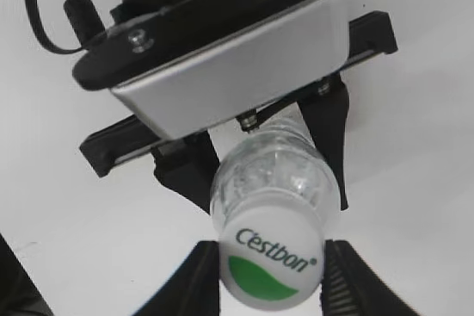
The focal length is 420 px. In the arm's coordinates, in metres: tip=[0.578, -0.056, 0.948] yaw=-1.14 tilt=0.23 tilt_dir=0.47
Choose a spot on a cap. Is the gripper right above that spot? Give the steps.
Cap: pixel (268, 269)
Going straight down, the gripper lands at: (273, 273)
Error right in the picture ≈ -0.002 m
Error up in the picture ≈ 0.002 m
Picture right, in the arm's axes = (cos(yaw), sin(yaw)) = (cos(-1.14), sin(-1.14)) = (0.418, -0.909)
Picture up, in the arm's axes = (-sin(yaw), cos(yaw)) = (0.909, 0.418)
Move = error right × picture right + error up × picture up = -0.002 × (0.418, -0.909) + 0.002 × (0.909, 0.418) = (0.001, 0.003) m
New position = tip + move = (0.578, -0.056) + (0.001, 0.003) = (0.579, -0.053) m
Distance to move = √(0.001² + 0.003²) = 0.003 m
Lined up (within 0.02 m)? 0.003 < 0.02, so yes
